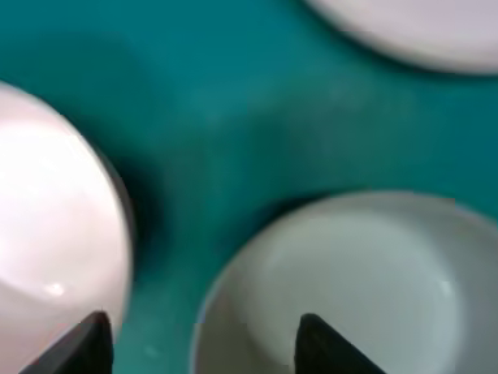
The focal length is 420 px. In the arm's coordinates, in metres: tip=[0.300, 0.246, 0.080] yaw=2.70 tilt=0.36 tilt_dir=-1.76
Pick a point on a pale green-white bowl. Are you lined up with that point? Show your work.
Pale green-white bowl: at (401, 300)
Spot straight below the gripper: (222, 242)
Offset right in the image ≈ 0.074 m
Offset up in the image ≈ -0.020 m
Image right, in the arm's axes = (cos(yaw), sin(yaw)) = (cos(2.70), sin(2.70)) = (-0.904, 0.427)
Image up, in the arm's axes = (-sin(yaw), cos(yaw)) = (-0.427, -0.904)
Move = offset right * image right + offset up * image up = 0.074 * (-0.904, 0.427) + (-0.020) * (-0.427, -0.904) = (-0.058, 0.050) m
Goal = tip + move = (0.300, 0.246) + (-0.058, 0.050) = (0.242, 0.296) m
Distance to move = sqrt((-0.058)^2 + 0.050^2) = 0.077 m
Lined up (within 0.02 m)? 0.077 >= 0.02, so no
